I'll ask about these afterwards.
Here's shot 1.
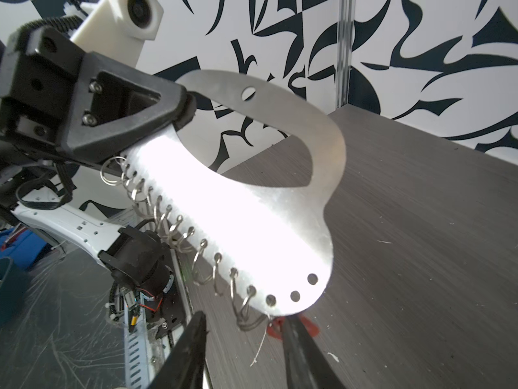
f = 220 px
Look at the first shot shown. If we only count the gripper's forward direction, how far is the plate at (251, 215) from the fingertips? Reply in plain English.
Looking down the gripper's axis, the fingertips are behind the plate at (251, 215) by 0.9in.
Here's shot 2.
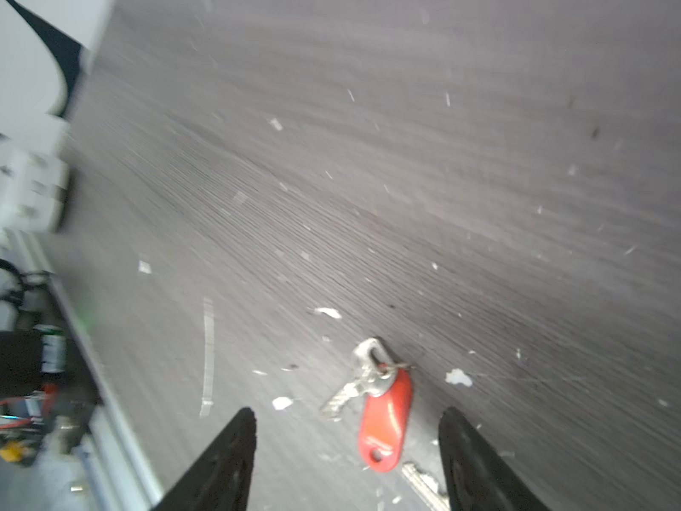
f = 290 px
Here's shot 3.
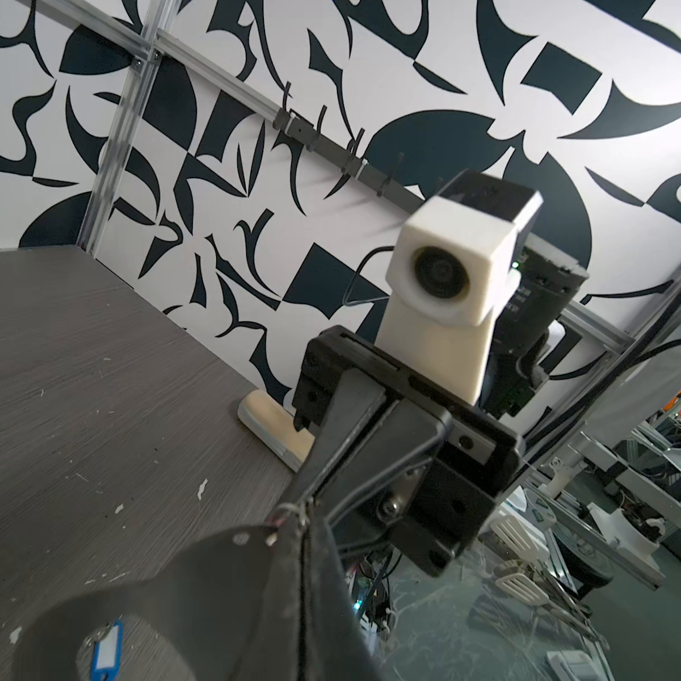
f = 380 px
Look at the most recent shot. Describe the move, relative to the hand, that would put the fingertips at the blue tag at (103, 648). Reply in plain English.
Getting the fingertips onto the blue tag at (103, 648) requires moving 6.8in left, 12.0in down and 4.8in forward.
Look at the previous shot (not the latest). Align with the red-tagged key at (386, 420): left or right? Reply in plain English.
To line up with the red-tagged key at (386, 420), the gripper must shift right.
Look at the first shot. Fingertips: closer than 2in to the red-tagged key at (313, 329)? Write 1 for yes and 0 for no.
1
